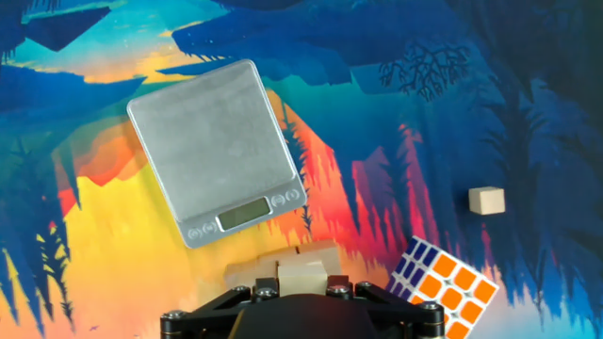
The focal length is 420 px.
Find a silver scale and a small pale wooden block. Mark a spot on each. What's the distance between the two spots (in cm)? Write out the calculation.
Silver scale: pixel (208, 130), depth ~ 33.7 cm
Small pale wooden block: pixel (486, 197), depth ~ 35.4 cm
Difference across the image ~ 23.3 cm
Depth difference = 35.4 - 33.7 = 1.7 cm
Straight-line distance = sqrt(difference across the image**2 + depth difference**2) = sqrt(23.3**2 + 1.7**2) = 23.4 cm
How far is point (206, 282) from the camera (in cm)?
36.1
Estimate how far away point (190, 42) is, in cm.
34.4
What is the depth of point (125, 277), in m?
0.355
